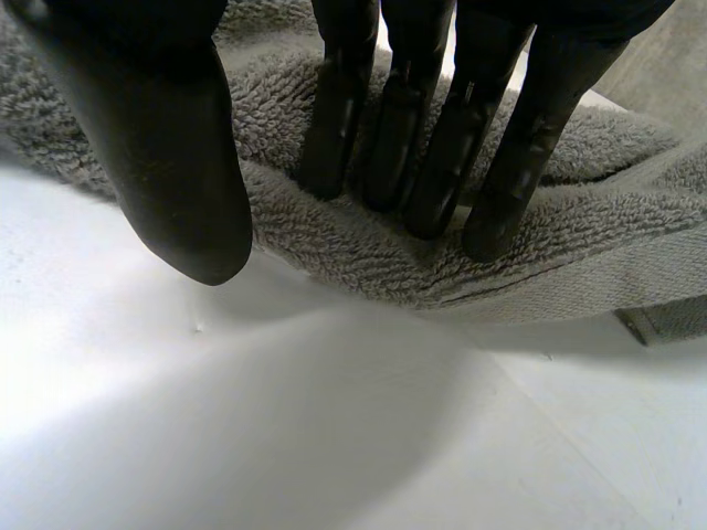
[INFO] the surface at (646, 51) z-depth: 20.8 inches.
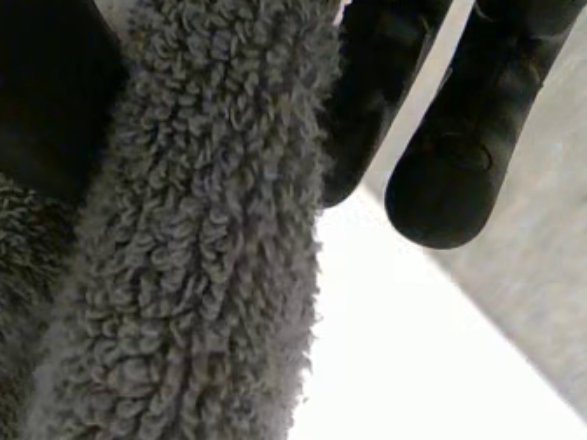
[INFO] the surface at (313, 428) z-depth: 16.9 inches.
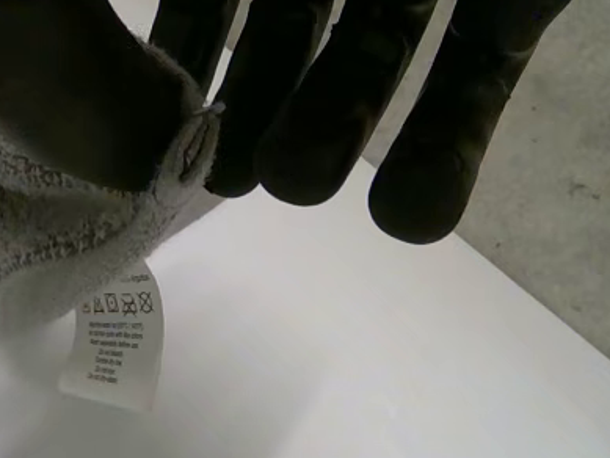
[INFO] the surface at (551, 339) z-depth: 22.9 inches.
